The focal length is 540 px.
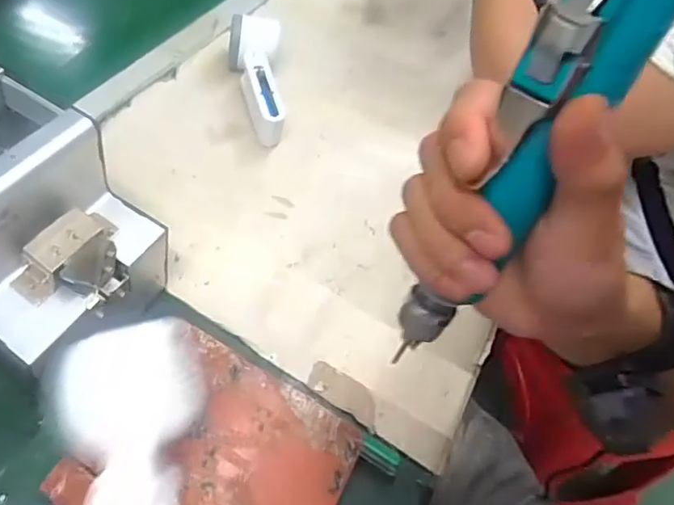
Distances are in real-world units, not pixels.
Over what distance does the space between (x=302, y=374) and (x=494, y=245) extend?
213 mm

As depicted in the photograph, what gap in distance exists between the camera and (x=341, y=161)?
539 millimetres

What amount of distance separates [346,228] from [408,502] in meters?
0.214

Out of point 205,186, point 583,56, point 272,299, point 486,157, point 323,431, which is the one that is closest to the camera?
point 583,56

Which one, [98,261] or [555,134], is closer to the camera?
[555,134]

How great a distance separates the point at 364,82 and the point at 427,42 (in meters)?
0.098

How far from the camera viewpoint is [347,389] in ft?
1.334

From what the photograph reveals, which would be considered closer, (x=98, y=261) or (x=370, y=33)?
(x=98, y=261)

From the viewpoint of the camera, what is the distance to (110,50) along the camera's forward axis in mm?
1358

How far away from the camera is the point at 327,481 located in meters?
0.332

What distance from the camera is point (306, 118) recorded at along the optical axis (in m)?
0.562

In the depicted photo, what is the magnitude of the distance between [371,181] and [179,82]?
0.231 meters

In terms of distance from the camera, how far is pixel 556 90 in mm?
201

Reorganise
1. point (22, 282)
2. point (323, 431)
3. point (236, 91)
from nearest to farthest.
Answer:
point (22, 282)
point (323, 431)
point (236, 91)

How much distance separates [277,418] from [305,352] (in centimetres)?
7.6

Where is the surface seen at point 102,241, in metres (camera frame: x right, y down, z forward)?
(-0.146, -0.007, 0.317)

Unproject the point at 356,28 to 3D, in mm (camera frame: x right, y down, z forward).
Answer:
(23, -280, 667)

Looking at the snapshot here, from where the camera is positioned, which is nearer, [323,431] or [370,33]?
[323,431]

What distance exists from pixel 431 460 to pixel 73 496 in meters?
0.226

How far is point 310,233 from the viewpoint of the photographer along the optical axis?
47.7 centimetres

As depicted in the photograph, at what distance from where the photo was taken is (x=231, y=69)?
0.587 m

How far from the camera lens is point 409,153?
1.802ft

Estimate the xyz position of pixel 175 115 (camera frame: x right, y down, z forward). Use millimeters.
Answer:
(-163, -139, 518)
